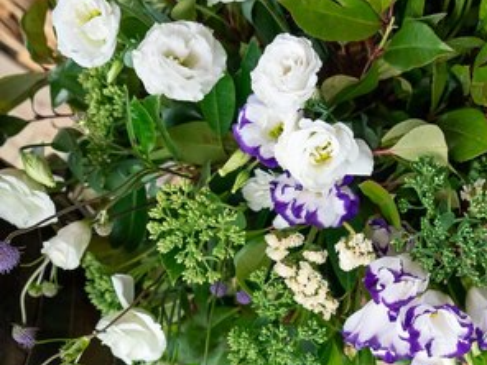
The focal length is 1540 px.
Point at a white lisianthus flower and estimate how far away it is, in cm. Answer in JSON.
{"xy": [323, 153], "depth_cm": 108.1}
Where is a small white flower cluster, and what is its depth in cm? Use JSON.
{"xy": [301, 273], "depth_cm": 113.0}
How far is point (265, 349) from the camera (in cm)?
118.7
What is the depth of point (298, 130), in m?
1.072
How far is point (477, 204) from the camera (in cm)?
111.5
